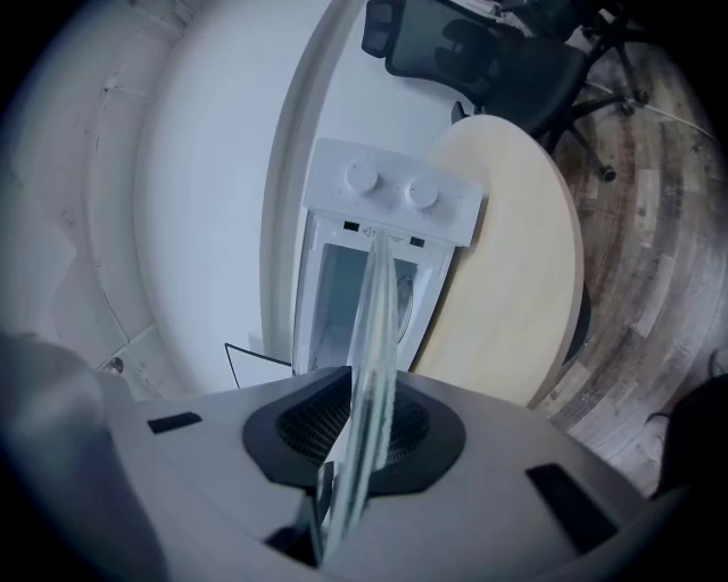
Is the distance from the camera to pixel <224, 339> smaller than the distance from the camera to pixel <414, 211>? no
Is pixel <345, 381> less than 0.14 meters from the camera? yes
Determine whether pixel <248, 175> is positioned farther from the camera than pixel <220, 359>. no
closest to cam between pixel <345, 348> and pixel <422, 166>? pixel <422, 166>
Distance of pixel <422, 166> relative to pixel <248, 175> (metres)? 0.976
